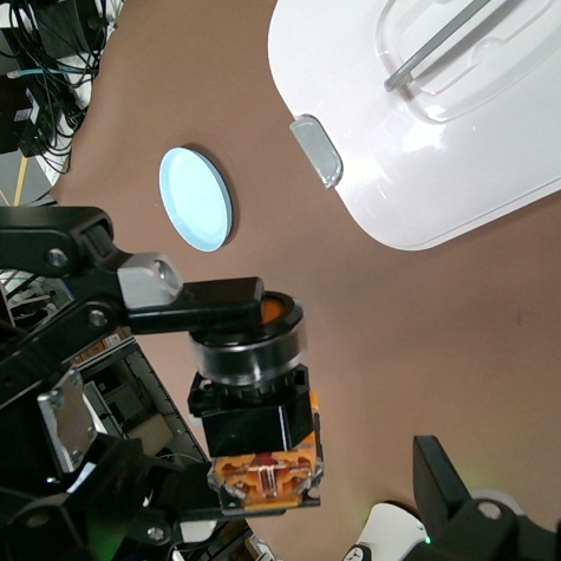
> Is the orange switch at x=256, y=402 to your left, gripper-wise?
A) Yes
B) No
A
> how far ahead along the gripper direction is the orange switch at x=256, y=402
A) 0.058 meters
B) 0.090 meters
A
